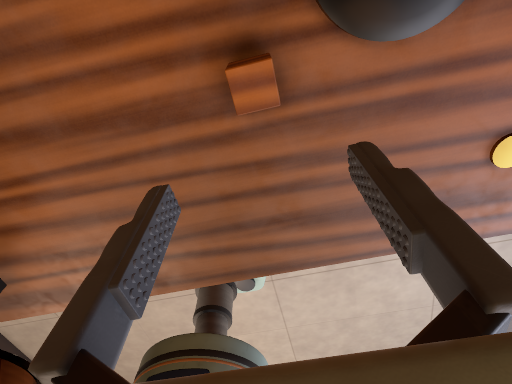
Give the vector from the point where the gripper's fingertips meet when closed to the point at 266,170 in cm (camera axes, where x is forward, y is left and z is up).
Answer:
(28.2, -1.3, 2.5)

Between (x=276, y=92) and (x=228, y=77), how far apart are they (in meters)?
0.053

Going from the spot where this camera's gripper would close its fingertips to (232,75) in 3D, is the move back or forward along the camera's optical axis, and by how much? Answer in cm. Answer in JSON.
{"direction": "forward", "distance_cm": 16.9}

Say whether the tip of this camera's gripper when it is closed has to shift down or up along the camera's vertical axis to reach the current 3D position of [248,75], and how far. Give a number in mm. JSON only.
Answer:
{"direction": "up", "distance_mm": 115}

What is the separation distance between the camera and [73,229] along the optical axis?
18.41 inches

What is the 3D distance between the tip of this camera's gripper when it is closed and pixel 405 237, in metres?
0.070

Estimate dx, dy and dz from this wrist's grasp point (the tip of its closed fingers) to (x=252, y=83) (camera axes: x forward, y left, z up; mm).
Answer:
(173, 5, 108)

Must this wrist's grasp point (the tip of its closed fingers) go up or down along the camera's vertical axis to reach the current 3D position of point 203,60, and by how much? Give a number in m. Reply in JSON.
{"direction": "up", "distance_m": 0.147}

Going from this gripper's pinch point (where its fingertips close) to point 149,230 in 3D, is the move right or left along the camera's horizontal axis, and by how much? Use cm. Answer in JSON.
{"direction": "left", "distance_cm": 4.1}

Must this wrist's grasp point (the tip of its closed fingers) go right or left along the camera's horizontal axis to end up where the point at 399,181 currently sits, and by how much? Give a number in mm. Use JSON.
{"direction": "right", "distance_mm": 44}

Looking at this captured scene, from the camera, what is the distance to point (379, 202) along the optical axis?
97 mm

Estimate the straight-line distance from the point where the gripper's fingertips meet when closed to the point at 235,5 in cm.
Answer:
26.5

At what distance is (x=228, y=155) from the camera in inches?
15.90

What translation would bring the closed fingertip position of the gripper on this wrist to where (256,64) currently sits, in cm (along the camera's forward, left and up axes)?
(16.3, 0.1, 12.4)

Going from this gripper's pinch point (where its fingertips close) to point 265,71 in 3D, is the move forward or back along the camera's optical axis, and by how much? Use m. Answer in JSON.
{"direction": "forward", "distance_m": 0.167}

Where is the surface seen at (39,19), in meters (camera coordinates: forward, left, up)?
(0.319, 0.236, 0.188)

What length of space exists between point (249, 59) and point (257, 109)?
5.6 centimetres

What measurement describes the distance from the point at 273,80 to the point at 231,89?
0.045 m

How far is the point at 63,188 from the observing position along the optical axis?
42.9 centimetres

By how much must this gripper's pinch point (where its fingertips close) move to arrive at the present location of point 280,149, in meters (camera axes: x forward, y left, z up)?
(0.265, -0.032, 0.052)
